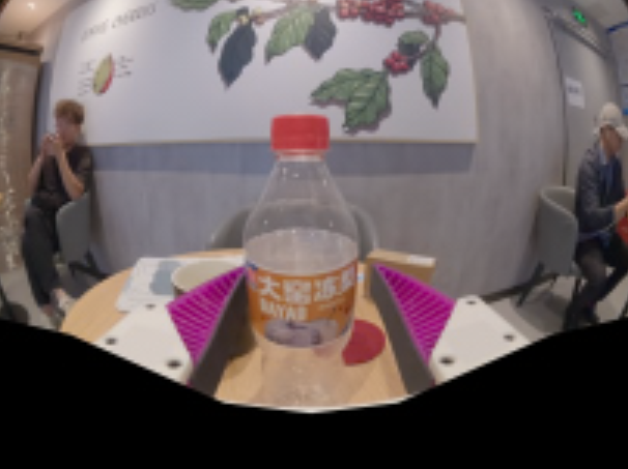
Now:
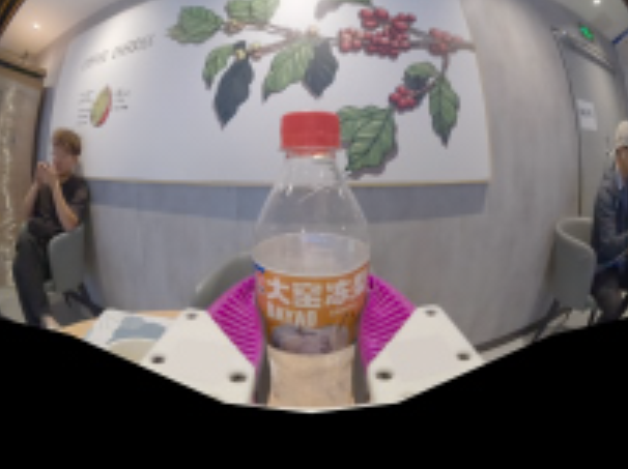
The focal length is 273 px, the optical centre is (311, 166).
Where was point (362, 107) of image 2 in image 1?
[358, 69]
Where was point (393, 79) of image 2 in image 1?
[387, 45]
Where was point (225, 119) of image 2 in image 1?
[229, 80]
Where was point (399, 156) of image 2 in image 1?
[392, 115]
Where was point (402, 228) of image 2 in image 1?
[395, 181]
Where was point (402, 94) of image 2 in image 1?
[396, 59]
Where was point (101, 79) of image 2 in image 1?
[102, 48]
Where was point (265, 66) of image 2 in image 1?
[268, 30]
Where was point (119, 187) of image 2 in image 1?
[124, 151]
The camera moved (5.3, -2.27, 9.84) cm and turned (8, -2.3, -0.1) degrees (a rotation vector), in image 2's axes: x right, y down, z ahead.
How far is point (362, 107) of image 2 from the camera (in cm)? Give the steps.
Match in image 1: (358, 69)
Lens distortion: small
Corrected for the turn = (358, 69) rotated by (-8, 2.3, 0.1) degrees = (367, 110)
Parallax in x = 367 − 362 = 5 px, too small to triangulate
Depth ≈ 118.4 cm
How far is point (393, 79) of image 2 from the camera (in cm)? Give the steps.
Match in image 1: (387, 45)
Lens distortion: too large to triangulate
Depth ≈ 118.3 cm
